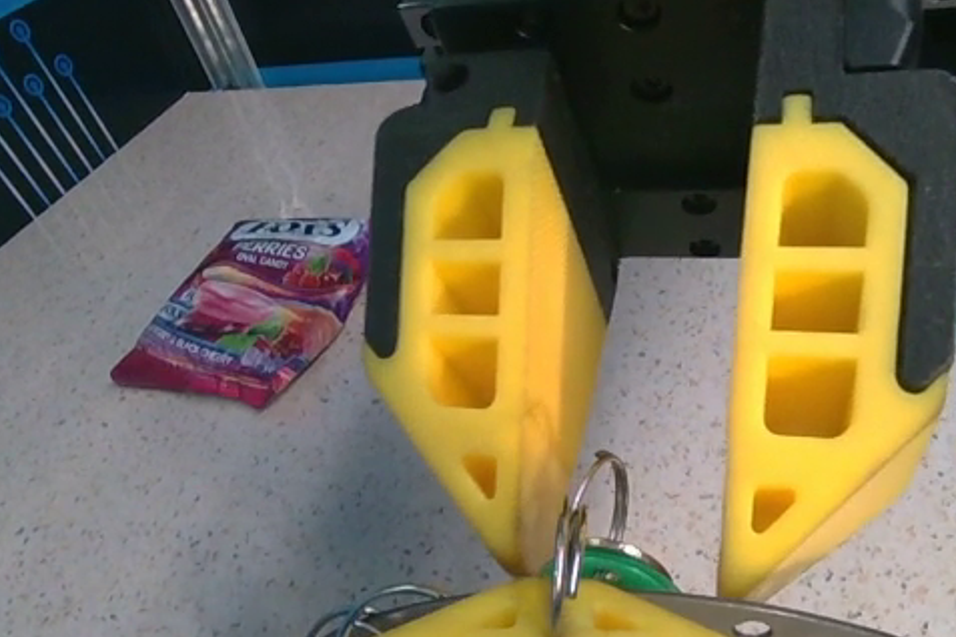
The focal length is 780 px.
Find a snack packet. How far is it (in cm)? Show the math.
Pixel: (271, 295)
Opposite edges: (185, 389), (344, 219)
Size in pixels = √((344 - 185)² + (389 - 219)²) = 233 px
True size ≈ 14.3 cm
Distance = focal length × true size / size in pixels = 780 × 14.3 / 233 = 47.9 cm
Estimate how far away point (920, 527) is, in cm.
30.8
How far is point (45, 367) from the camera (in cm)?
49.9
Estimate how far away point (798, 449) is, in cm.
9.5
